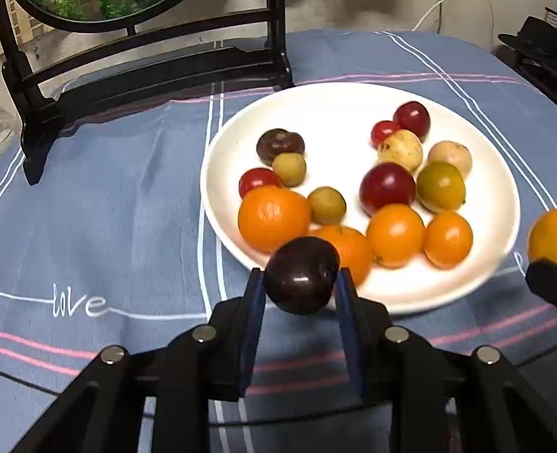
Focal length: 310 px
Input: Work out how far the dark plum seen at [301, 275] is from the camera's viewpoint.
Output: ~11.0 cm
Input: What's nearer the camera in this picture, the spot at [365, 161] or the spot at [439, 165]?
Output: the spot at [439, 165]
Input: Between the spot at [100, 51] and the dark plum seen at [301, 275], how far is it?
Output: ~34.8 cm
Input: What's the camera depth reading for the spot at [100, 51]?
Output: ~27.2 cm
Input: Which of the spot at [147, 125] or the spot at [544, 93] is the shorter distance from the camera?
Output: the spot at [147, 125]
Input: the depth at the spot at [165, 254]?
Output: ~21.5 cm
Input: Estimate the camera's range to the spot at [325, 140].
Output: ~27.9 cm
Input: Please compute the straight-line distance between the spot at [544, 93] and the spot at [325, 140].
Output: ~104.5 cm
